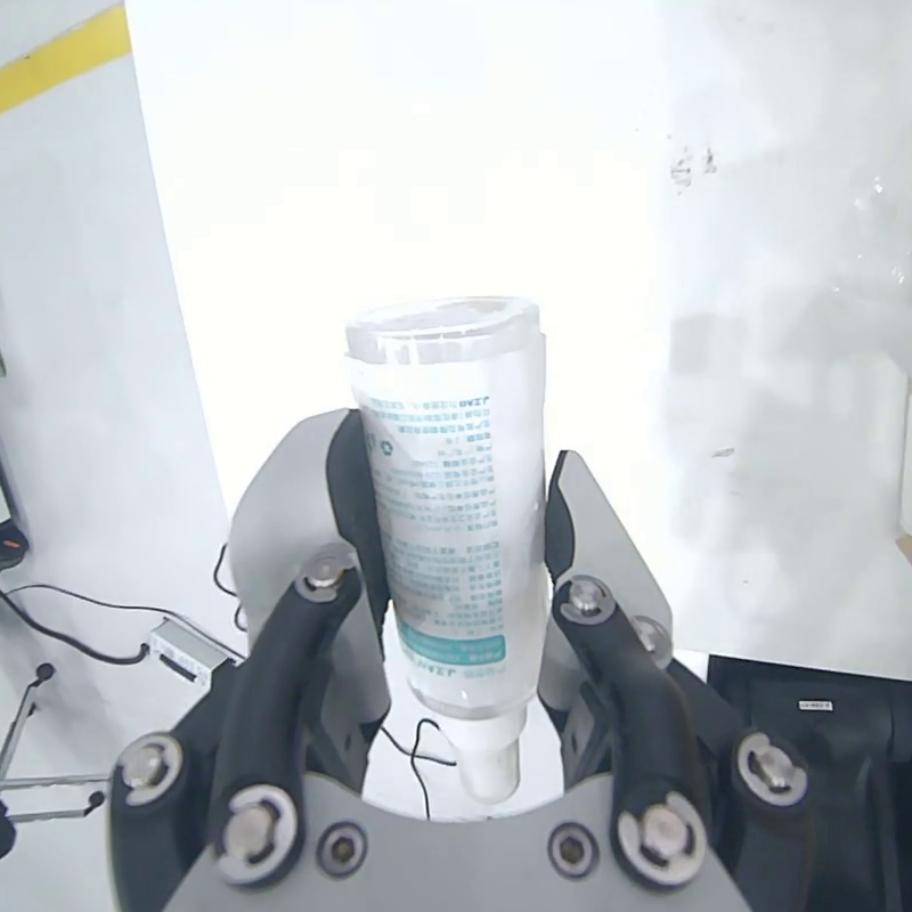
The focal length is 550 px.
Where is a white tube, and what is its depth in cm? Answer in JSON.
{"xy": [446, 379], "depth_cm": 10.0}
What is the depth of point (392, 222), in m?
0.37
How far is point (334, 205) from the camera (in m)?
0.38
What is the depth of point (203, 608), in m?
1.56
